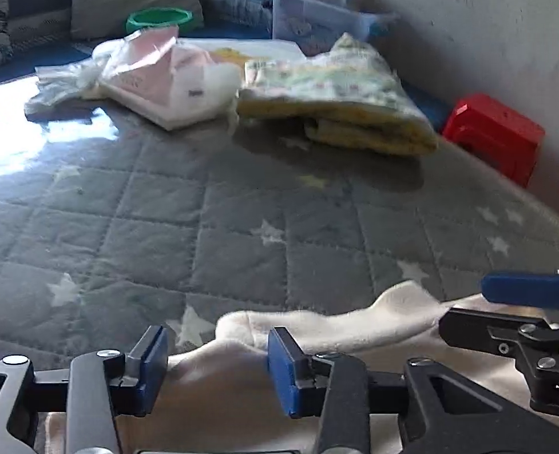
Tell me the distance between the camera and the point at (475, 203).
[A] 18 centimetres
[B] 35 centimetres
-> B
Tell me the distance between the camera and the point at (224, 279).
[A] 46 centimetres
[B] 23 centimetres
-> B
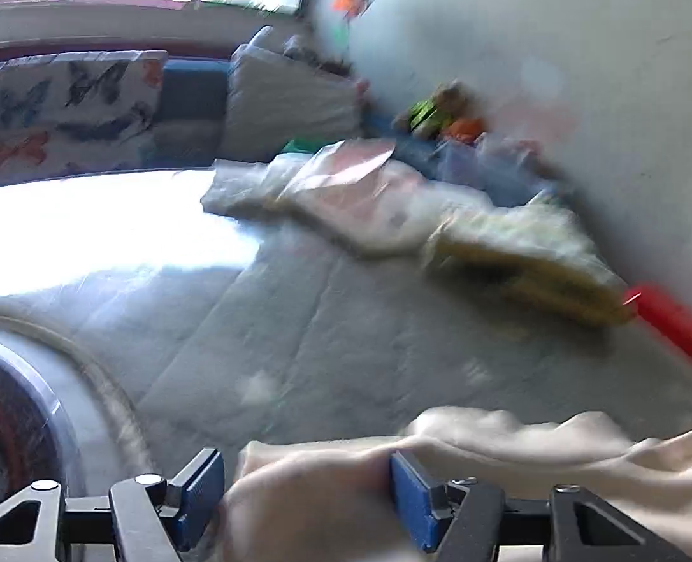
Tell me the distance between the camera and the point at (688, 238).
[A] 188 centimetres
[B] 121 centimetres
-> B
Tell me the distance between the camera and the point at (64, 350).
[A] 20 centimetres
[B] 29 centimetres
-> A
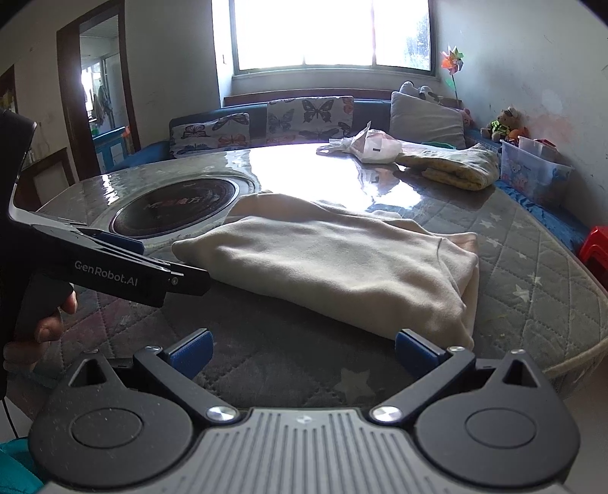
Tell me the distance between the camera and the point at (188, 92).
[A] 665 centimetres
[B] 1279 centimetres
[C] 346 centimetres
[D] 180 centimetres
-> D
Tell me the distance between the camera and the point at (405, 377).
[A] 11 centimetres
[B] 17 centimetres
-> B
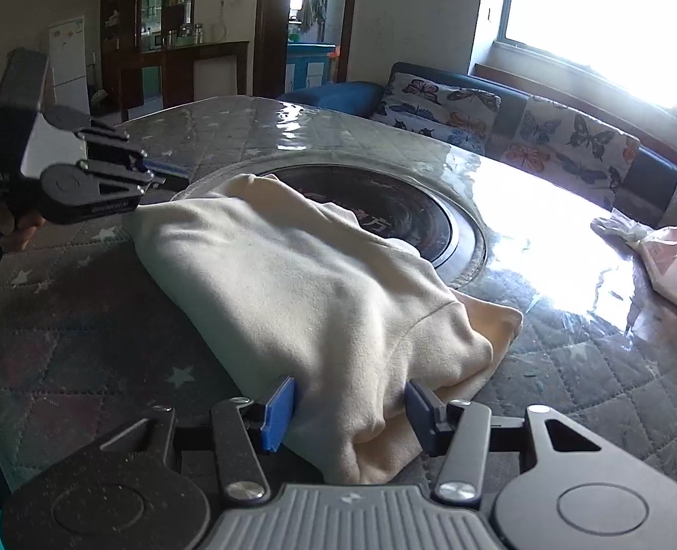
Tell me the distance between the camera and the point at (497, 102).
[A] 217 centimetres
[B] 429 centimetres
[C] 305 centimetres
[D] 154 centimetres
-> D
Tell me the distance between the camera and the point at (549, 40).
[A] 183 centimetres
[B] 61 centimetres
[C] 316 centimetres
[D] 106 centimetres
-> A
